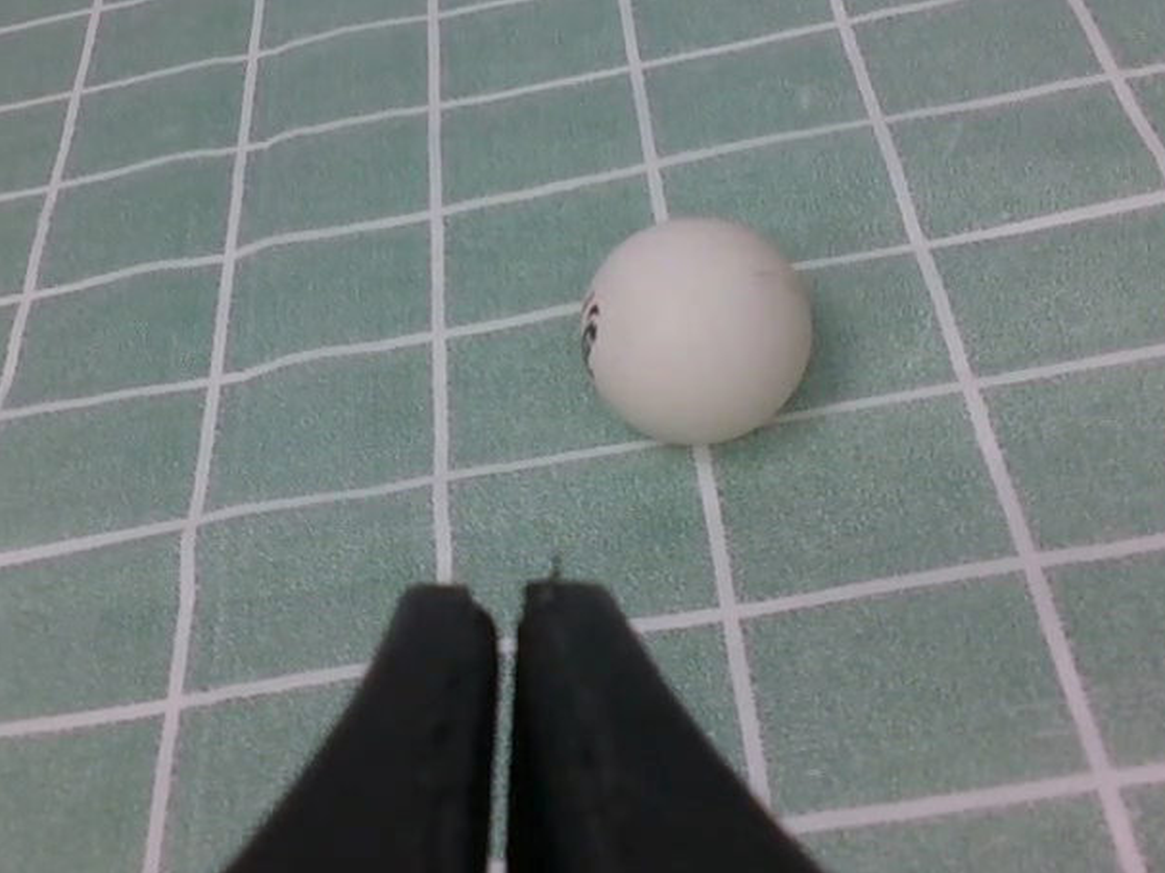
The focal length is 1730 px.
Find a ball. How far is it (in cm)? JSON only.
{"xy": [691, 319], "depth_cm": 29.1}
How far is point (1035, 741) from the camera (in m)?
0.25
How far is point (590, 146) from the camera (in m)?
0.37
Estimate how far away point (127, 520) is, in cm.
32.6
